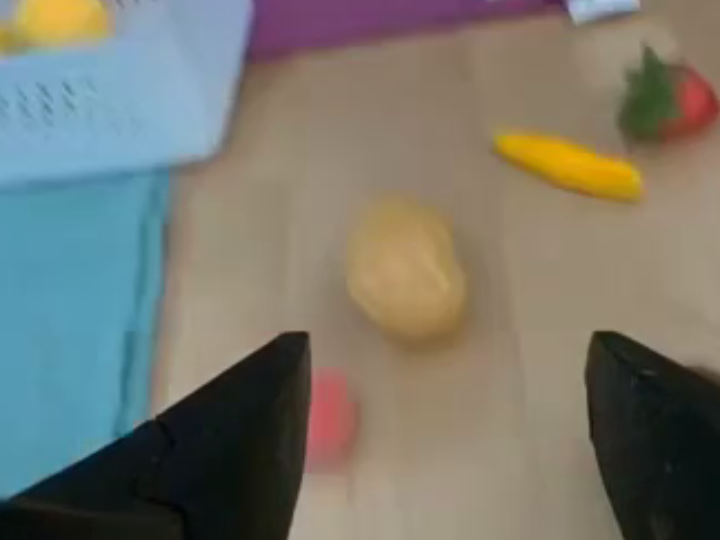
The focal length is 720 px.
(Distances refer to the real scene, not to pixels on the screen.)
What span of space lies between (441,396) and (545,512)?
5.2cm

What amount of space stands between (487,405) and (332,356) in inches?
2.46

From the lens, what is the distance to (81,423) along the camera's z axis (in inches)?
11.29

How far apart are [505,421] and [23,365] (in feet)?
0.66

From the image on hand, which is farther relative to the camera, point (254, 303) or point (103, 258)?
point (103, 258)

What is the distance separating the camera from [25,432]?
0.954 feet

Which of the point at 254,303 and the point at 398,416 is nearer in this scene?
the point at 398,416

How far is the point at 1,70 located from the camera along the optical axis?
11.33 inches

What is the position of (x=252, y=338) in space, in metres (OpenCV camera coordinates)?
(-0.043, 0.027, 0.291)

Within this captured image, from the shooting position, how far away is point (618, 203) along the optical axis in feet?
0.93

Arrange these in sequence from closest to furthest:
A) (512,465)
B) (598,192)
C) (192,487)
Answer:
(192,487)
(512,465)
(598,192)

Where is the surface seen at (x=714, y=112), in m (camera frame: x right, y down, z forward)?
(0.143, -0.063, 0.280)

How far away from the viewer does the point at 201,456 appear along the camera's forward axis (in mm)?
69

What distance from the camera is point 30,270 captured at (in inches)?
13.24

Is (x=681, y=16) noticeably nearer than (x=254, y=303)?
No

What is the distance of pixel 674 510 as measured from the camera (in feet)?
0.26

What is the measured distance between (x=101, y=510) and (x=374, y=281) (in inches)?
7.89

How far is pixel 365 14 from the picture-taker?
37.6 centimetres

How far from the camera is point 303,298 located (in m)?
0.29

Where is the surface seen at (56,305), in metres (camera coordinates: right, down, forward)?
(-0.133, 0.015, 0.321)

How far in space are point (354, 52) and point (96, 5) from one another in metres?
0.14

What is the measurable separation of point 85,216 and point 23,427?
10.2 cm

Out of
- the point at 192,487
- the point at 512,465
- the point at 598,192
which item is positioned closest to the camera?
the point at 192,487
